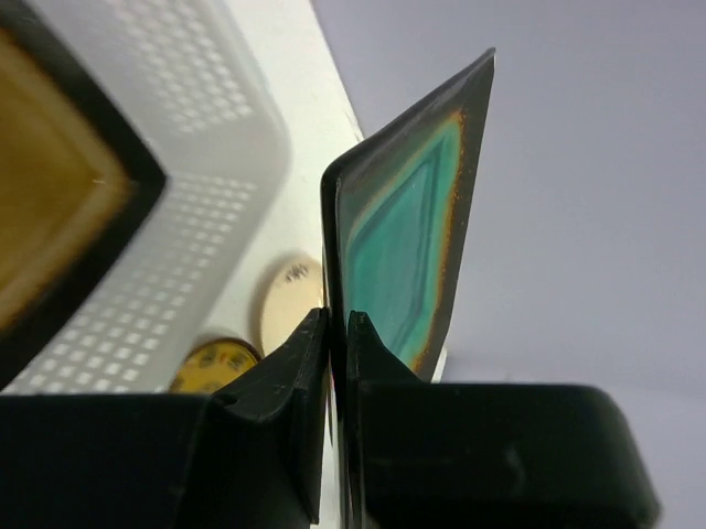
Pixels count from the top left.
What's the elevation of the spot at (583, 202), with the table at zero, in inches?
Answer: 12.4 inches
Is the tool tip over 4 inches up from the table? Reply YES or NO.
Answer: YES
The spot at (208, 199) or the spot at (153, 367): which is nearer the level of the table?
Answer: The spot at (208, 199)
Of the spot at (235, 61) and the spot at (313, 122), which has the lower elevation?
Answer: The spot at (313, 122)
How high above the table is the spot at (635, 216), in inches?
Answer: 15.0 inches
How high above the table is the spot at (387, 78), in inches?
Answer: 2.6 inches
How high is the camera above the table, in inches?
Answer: 11.2 inches
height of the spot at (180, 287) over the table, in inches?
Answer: 2.8 inches
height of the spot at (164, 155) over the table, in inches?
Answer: 0.0 inches
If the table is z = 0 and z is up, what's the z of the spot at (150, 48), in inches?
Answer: 1.0 inches
